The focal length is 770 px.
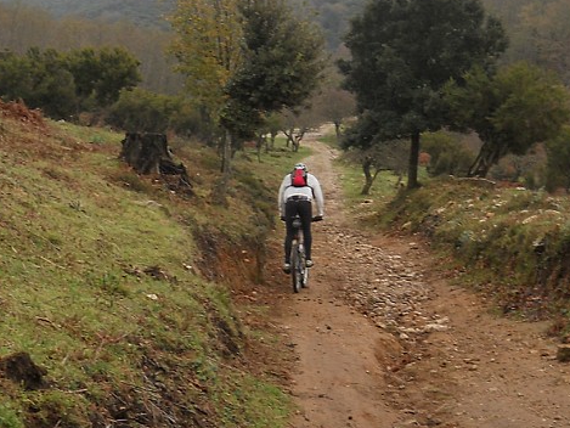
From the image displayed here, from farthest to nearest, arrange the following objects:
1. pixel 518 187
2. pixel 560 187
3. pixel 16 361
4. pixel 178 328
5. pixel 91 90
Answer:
pixel 91 90 → pixel 560 187 → pixel 518 187 → pixel 178 328 → pixel 16 361

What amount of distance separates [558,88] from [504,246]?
1223 cm

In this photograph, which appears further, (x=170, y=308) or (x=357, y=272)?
(x=357, y=272)

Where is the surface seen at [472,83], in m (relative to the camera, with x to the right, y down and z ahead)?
(6.06, -4.24, 24.54)

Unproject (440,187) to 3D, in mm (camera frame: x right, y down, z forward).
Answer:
(4813, -829, 23683)

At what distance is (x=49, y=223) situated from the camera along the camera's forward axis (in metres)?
9.86

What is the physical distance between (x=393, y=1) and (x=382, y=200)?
9816 mm

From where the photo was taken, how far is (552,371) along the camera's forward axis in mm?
9863

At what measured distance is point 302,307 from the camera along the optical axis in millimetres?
13128

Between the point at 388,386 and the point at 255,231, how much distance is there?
6.89m

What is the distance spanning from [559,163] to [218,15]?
2197 cm

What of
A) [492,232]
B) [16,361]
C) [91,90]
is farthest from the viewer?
[91,90]

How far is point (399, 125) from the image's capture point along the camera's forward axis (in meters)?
26.5

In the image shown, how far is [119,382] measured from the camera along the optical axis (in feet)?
21.2

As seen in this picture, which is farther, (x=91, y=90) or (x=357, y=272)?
(x=91, y=90)

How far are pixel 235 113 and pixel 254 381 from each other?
34.3 feet

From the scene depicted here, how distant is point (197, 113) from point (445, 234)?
109ft

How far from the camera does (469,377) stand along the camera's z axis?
1009 centimetres

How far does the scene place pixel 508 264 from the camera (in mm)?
14271

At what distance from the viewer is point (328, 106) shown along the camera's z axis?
7208cm

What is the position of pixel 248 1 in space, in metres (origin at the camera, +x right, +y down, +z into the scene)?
(-0.87, -5.11, 18.15)

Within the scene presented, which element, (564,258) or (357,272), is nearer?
(564,258)

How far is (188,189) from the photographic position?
55.2 feet
